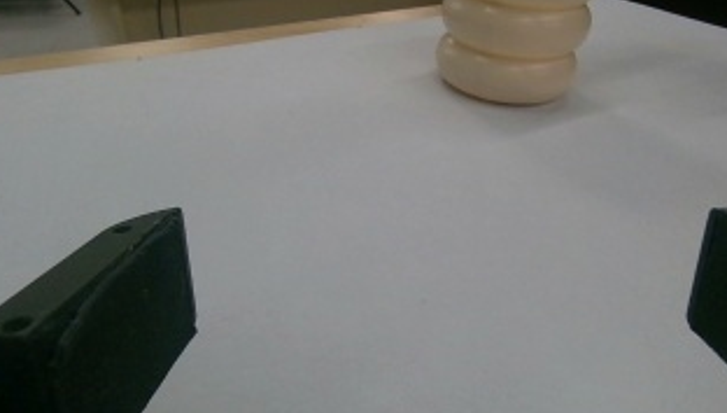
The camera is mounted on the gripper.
[request] Looking at this photo, what's the depth of the cream ribbed cup located at 520,19? In mm, please.
[reply] 317 mm
[request] Which object has the greater depth, the spot at 78,409 or the spot at 406,29?
[reply] The spot at 406,29
[request] Would you say the spot at 313,274 sits under 80 mm away from the camera? Return a boolean.
[reply] False
[request] Do you think the spot at 660,73 or the spot at 78,311 is closer to the camera?
[reply] The spot at 78,311
